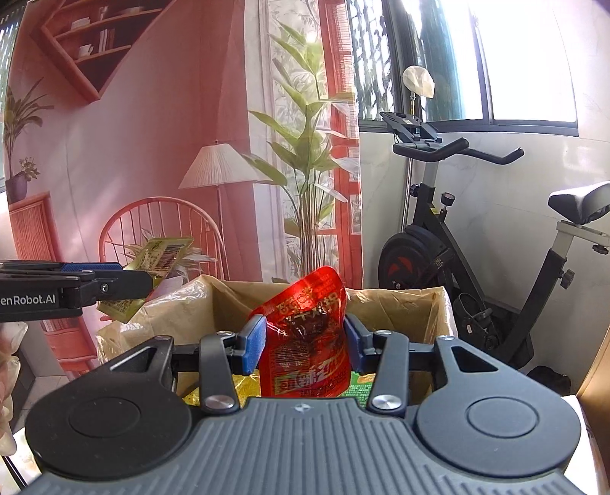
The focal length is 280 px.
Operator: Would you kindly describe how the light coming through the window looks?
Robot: Very bright, almost washed out
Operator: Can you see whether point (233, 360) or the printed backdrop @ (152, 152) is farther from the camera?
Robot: Probably the printed backdrop @ (152, 152).
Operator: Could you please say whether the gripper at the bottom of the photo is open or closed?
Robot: Partly open, with something between its jaws
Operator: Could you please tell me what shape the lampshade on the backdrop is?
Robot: A tapered cone shape
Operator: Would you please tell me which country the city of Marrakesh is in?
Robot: Morocco
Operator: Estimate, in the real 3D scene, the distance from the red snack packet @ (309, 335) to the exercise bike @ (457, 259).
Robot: roughly 940 millimeters
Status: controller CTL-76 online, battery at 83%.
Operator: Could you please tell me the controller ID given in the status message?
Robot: CTL-76
